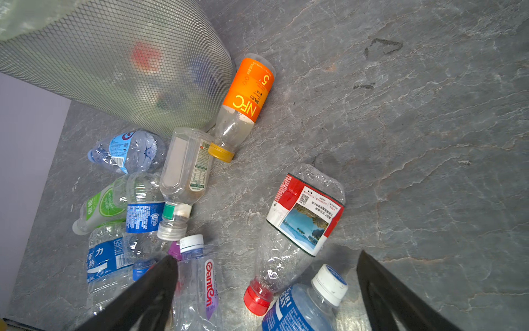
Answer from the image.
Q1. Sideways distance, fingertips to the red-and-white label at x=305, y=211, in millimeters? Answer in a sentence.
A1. To line the gripper up with the red-and-white label at x=305, y=211, it needs to move 47 millimetres right.

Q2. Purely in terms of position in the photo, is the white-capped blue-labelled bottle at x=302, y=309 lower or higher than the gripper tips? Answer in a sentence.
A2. In the photo, the white-capped blue-labelled bottle at x=302, y=309 appears lower than the gripper tips.

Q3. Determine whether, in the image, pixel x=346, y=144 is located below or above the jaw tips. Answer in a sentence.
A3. Pixel x=346, y=144 appears above the jaw tips in the image.

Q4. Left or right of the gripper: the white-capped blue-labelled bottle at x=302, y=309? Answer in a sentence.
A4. Relative to the end effector, the white-capped blue-labelled bottle at x=302, y=309 falls on the right.

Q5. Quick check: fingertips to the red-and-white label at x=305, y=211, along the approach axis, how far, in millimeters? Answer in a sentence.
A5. Along where the gripper points, the separation between its tips and the red-and-white label at x=305, y=211 is 106 millimetres.

